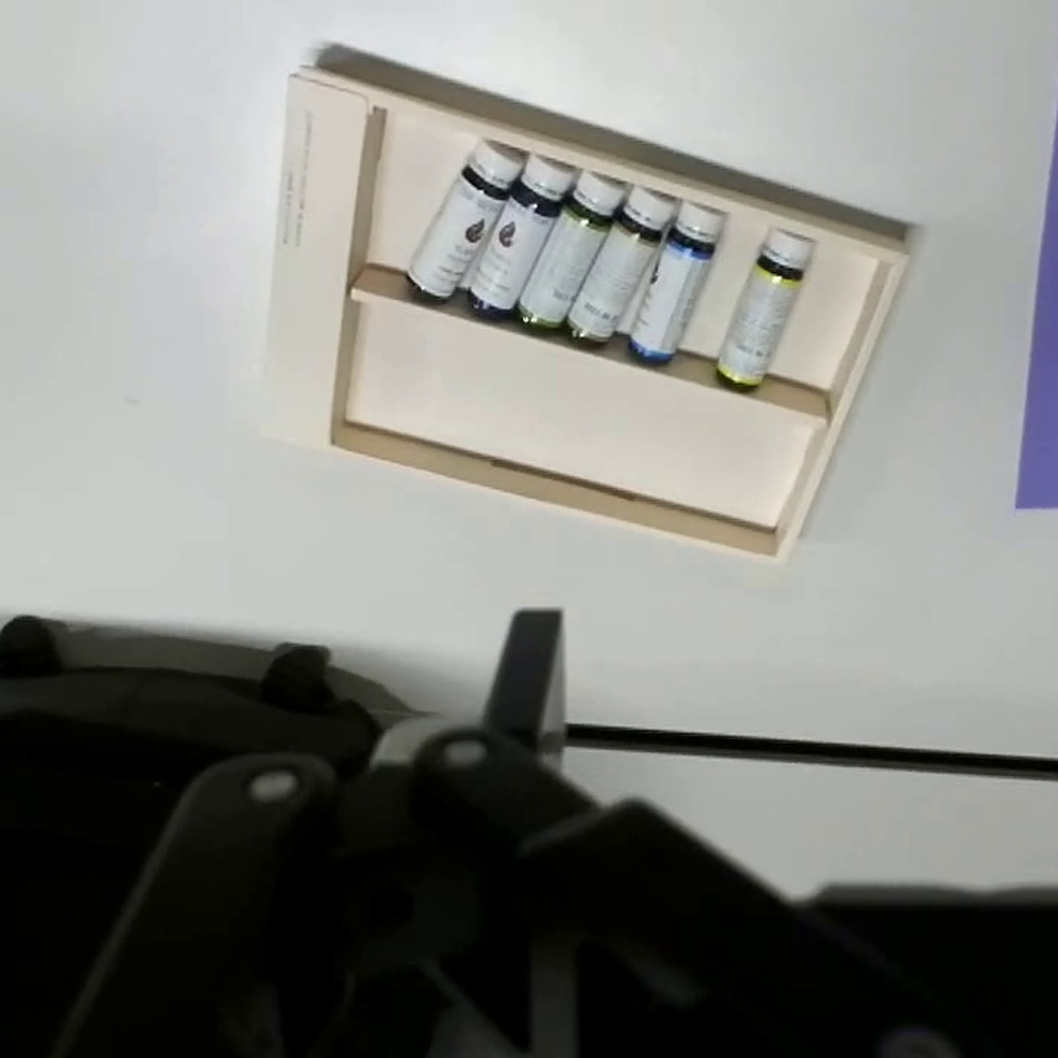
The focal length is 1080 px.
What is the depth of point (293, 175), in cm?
48.4
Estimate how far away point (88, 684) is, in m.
0.623
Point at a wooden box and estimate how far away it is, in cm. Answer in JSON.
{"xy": [438, 391], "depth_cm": 56.3}
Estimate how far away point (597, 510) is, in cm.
58.3
